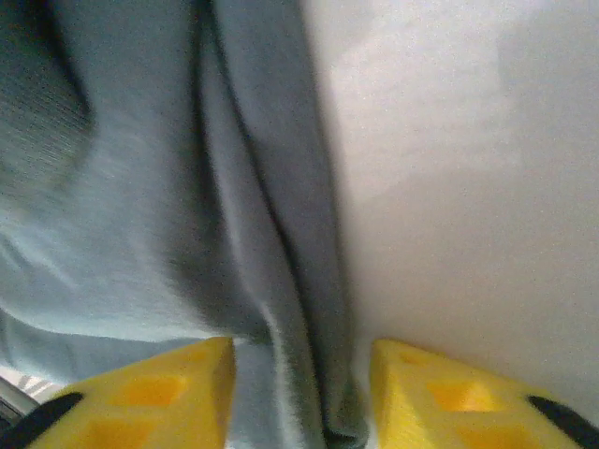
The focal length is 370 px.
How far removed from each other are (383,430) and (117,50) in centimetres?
10.5

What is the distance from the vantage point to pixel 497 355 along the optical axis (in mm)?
72

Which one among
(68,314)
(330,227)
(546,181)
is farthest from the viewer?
(68,314)

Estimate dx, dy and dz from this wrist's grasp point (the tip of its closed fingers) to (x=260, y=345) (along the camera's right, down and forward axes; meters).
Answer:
(-0.012, 0.000, 0.009)

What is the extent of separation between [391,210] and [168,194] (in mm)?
54

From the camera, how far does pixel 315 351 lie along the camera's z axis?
94mm

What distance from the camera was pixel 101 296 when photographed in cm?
12.1

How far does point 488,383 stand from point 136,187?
0.301ft

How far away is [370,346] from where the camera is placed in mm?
91

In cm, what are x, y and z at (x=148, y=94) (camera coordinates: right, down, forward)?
(-3.4, -3.0, 8.4)

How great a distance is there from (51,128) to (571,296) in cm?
12.2

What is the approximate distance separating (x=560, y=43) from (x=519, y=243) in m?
0.032

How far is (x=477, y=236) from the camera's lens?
6.8 cm

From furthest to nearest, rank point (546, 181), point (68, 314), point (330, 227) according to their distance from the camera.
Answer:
1. point (68, 314)
2. point (330, 227)
3. point (546, 181)

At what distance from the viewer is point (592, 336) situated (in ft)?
0.204

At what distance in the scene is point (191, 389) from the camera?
66 millimetres

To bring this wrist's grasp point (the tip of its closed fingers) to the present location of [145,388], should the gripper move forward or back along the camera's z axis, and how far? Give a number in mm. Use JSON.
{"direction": "back", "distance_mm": 22}

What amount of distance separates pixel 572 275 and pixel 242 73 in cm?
7.2

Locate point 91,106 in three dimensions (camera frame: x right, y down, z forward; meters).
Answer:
(-0.053, -0.031, 0.094)

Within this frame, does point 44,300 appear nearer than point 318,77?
No

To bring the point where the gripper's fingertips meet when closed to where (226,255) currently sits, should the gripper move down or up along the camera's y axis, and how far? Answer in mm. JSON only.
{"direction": "up", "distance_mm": 25}

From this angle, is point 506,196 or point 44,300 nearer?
point 506,196

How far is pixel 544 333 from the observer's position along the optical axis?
0.066 m

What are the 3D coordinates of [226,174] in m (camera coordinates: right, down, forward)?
(-0.016, -0.011, 0.084)

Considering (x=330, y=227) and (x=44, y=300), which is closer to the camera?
(x=330, y=227)

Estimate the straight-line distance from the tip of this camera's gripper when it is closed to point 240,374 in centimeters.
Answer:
2.6

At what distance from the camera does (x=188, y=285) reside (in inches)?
3.93
